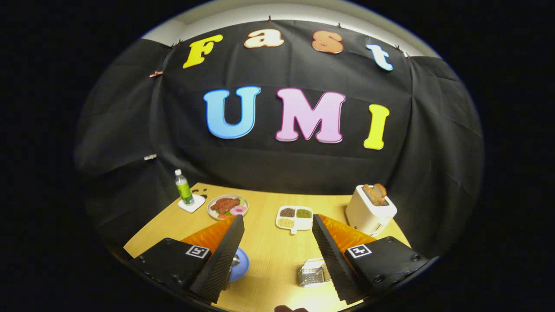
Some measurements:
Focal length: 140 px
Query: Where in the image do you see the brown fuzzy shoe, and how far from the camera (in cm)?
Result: I'd need a view that shows the brown fuzzy shoe, and this one doesn't.
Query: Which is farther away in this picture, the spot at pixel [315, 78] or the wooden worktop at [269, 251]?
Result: the spot at pixel [315, 78]
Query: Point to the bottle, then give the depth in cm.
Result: [184, 187], 57.0 cm
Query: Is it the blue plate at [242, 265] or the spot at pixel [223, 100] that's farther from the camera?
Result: The spot at pixel [223, 100], I'd say.
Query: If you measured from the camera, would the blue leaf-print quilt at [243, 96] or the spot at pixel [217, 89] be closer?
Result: No blue leaf-print quilt in view, so I can't say.
